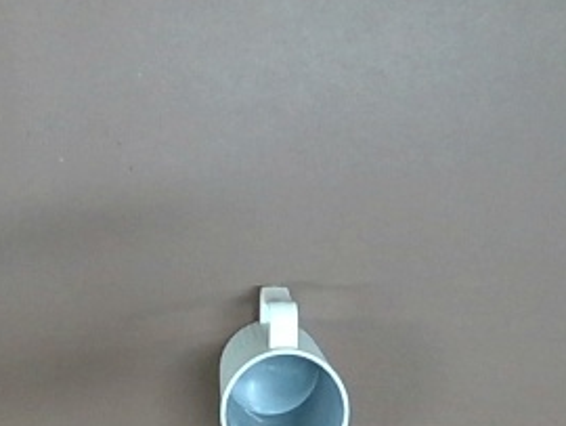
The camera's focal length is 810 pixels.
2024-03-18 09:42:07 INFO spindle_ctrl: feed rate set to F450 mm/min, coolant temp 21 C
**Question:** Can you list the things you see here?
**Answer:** There is a single mug resting on a plain grey-brown surface.

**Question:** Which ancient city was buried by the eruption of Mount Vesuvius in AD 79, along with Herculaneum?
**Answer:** The Roman city of Pompeii was buried by that eruption.

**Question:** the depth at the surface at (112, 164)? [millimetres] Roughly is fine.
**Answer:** 571 millimeters

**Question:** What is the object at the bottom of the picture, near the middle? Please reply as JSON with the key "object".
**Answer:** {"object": "mug"}

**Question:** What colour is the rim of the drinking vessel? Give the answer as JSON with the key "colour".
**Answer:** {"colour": "white"}

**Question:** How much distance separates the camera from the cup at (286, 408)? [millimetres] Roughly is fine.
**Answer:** 601 millimeters

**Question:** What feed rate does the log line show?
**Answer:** The log line shows a feed rate of F450 mm/min.

